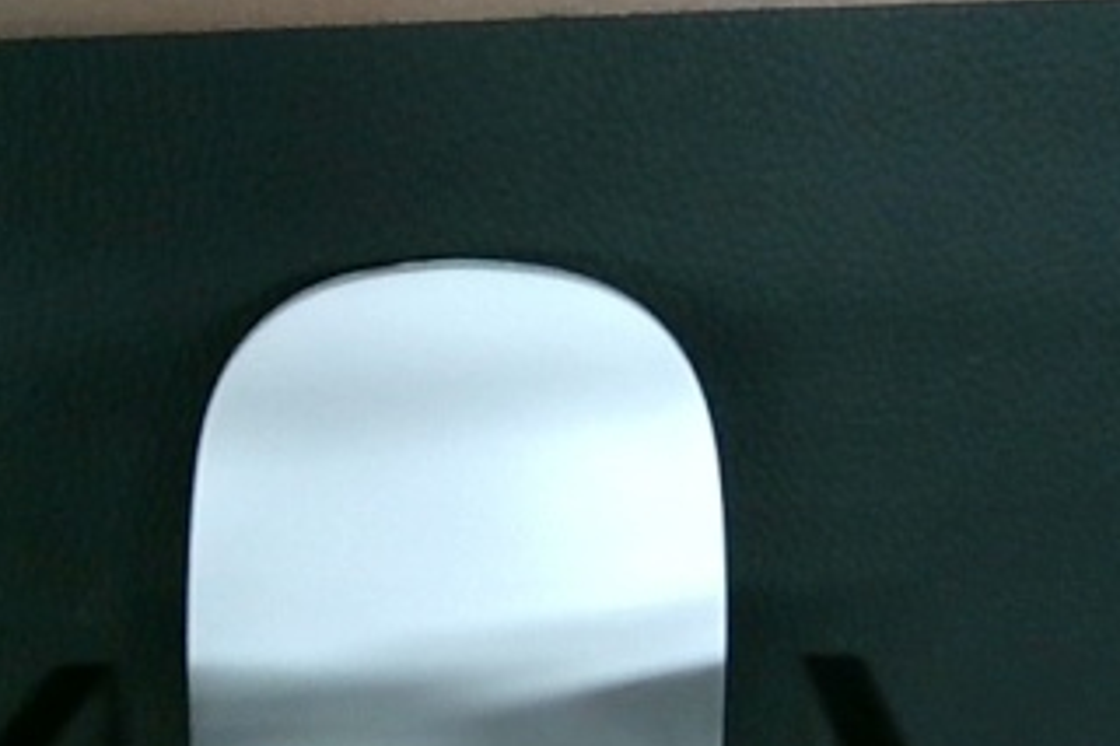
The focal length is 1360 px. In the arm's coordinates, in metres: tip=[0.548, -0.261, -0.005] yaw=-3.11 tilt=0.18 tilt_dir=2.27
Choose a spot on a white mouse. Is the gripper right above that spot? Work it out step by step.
White mouse: at (463, 597)
Going straight down, the gripper lands at: (464, 703)
Offset right in the picture ≈ 0.000 m
Offset up in the picture ≈ 0.021 m
Picture right, in the arm's axes = (cos(yaw), sin(yaw)) = (cos(-3.11), sin(-3.11)) = (-1.000, -0.032)
Picture up, in the arm's axes = (-sin(yaw), cos(yaw)) = (0.032, -1.000)
Move = offset right · picture right + offset up · picture up = 0.000 · (-1.000, -0.032) + 0.021 · (0.032, -1.000) = (0.001, -0.021) m
New position = tip + move = (0.548, -0.261) + (0.001, -0.021) = (0.549, -0.282) m
Length of the move = √(0.001² + (-0.021)²) = 0.021 m
Lined up (within 0.02 m)? 0.021 ≥ 0.02, so no
